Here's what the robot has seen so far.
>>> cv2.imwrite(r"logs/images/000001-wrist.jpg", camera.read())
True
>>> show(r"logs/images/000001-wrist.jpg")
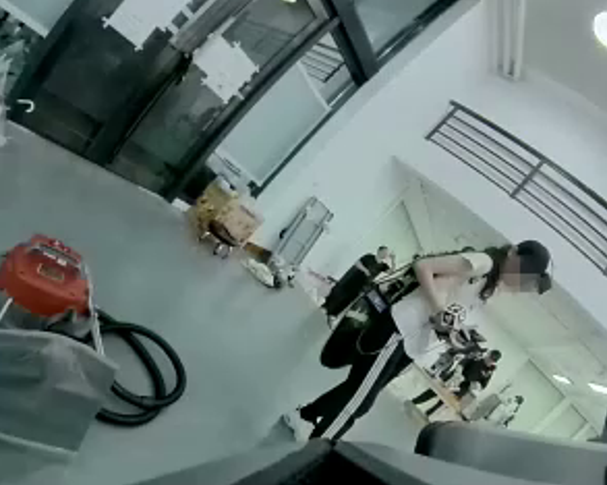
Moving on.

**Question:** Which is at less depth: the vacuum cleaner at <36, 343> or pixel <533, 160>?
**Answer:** The vacuum cleaner at <36, 343>

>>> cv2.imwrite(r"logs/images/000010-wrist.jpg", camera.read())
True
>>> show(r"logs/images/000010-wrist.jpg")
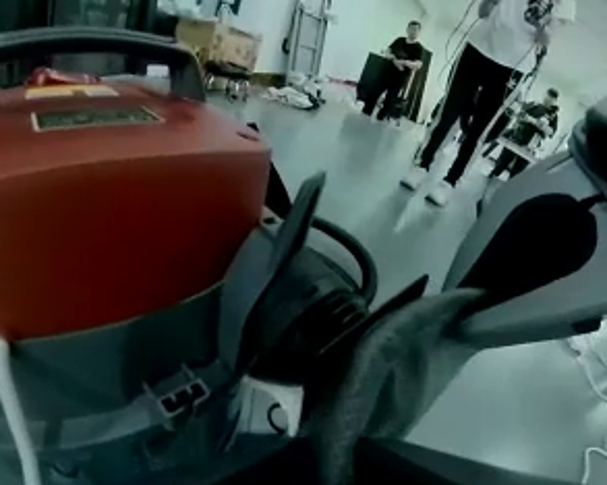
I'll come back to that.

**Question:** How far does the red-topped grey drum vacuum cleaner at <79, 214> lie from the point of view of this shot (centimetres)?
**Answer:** Approx. 9 centimeters

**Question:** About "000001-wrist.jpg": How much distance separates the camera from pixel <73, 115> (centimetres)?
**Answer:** Approx. 215 centimeters

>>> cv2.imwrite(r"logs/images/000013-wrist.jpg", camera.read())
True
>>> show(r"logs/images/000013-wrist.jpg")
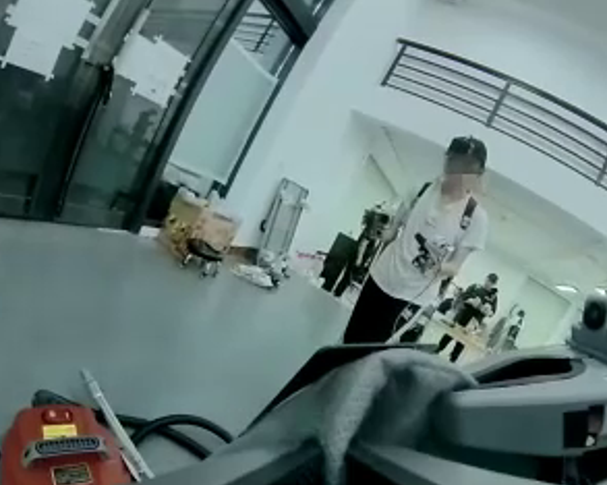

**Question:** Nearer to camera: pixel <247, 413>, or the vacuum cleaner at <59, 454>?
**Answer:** The vacuum cleaner at <59, 454>

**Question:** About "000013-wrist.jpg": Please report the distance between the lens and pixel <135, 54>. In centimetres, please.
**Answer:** Approx. 205 centimeters

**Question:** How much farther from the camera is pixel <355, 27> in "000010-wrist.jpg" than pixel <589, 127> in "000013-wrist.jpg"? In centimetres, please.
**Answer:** 107 centimeters

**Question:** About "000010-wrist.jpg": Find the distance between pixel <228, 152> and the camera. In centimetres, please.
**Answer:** Approx. 13 centimeters

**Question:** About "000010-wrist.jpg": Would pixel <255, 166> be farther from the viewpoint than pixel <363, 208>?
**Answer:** No

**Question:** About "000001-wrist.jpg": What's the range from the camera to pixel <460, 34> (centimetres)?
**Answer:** Approx. 371 centimeters

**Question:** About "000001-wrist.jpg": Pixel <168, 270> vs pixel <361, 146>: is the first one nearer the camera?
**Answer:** Yes

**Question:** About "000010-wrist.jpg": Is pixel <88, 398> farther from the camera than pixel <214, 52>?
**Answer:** No

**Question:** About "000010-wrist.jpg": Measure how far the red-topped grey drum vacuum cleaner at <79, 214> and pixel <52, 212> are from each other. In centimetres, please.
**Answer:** Approx. 1 centimeter

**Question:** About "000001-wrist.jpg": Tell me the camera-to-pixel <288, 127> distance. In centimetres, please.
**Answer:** Approx. 359 centimeters

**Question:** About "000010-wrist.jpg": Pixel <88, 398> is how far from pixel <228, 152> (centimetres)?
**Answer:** Approx. 13 centimeters

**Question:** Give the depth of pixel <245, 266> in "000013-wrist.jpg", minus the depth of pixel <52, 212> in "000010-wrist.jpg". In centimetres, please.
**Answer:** 314 centimeters

